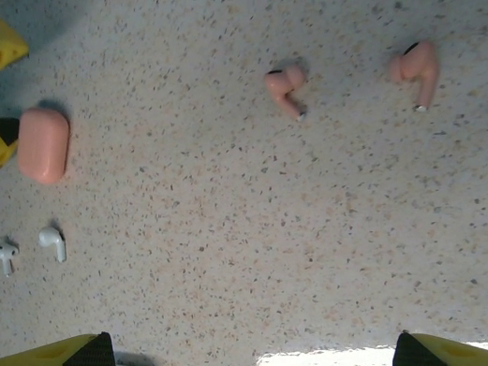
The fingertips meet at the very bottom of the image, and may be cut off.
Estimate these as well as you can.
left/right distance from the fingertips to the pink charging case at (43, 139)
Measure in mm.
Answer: 164 mm left
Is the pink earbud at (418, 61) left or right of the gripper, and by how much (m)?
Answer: 0.078 m right
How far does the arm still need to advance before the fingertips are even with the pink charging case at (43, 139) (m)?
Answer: about 0.217 m
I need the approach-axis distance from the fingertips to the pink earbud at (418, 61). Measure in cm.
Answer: about 11.8 cm
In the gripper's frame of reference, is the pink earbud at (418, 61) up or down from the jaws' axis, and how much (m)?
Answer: 0.062 m up
